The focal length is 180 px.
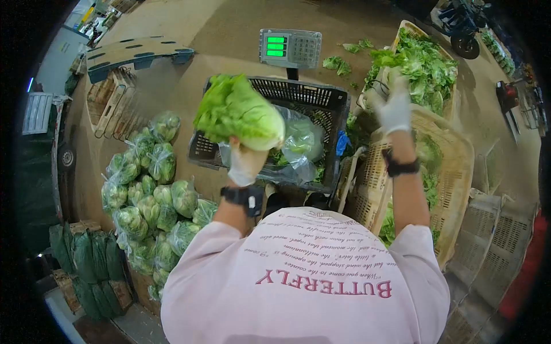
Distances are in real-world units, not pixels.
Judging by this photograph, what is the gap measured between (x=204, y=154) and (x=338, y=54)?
1.409m

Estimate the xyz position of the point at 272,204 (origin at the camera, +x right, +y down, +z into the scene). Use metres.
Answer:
(-0.085, 0.206, 1.262)

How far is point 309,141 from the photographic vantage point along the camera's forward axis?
0.534 meters

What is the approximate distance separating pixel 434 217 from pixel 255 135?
909 millimetres

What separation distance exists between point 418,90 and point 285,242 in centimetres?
84.1

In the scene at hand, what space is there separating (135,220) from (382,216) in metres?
1.543

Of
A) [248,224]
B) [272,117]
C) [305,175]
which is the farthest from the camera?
[305,175]

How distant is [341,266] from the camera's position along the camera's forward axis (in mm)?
217

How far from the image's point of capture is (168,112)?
1311 millimetres

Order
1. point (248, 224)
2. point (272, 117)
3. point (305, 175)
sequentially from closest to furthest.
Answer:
1. point (272, 117)
2. point (248, 224)
3. point (305, 175)

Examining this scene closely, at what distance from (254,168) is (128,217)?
4.246ft

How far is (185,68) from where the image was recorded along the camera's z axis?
1375 mm

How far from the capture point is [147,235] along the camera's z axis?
1.093 metres

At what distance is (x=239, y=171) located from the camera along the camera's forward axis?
1.185 ft

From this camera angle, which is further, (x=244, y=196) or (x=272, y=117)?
(x=244, y=196)

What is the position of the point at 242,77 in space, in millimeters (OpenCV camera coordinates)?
(-79, -188, 290)

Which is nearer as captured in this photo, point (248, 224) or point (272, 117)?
point (272, 117)

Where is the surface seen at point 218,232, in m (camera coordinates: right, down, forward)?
(-0.139, 0.122, 0.345)

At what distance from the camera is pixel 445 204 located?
57.6 cm

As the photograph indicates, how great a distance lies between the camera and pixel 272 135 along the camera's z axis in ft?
1.069

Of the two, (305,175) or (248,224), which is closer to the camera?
(248,224)

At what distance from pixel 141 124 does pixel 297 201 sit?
1604 millimetres

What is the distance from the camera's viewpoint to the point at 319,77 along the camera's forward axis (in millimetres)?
1310
